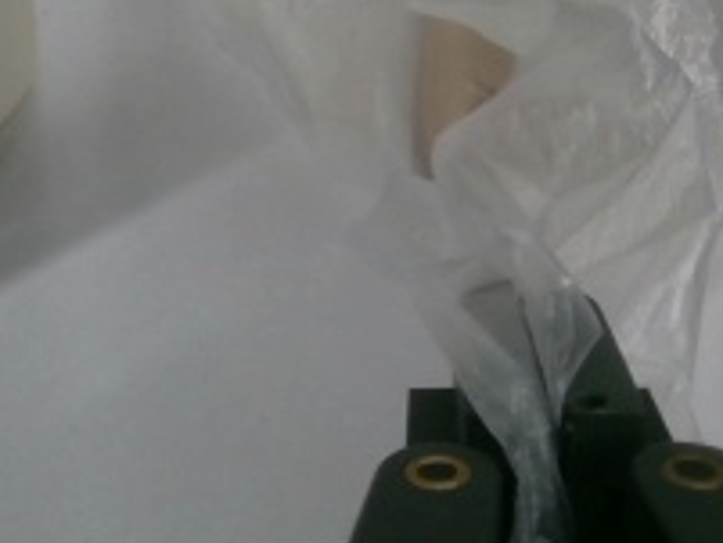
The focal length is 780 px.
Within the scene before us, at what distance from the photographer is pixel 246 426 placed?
140 millimetres

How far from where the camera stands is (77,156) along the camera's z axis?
16.5 centimetres

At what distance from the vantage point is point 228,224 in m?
0.162

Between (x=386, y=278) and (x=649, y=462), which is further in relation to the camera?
(x=386, y=278)

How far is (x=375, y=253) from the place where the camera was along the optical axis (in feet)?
0.532

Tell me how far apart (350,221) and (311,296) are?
0.066 ft

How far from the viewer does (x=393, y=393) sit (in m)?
0.149

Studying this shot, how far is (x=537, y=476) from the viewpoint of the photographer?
0.266ft

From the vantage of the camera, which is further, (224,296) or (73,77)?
(73,77)

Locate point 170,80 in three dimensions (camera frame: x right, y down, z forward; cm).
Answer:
(-4.2, -4.2, 18.0)

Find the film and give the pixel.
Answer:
(541, 357)

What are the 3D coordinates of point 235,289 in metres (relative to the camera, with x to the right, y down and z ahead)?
(-0.024, 0.004, 0.155)

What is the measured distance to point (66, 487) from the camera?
0.130 m

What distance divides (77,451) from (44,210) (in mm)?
49

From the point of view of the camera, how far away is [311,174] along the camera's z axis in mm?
173

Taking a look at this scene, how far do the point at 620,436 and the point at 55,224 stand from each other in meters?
0.118

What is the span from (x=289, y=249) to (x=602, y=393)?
0.092 m

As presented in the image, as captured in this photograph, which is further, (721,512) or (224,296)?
(224,296)
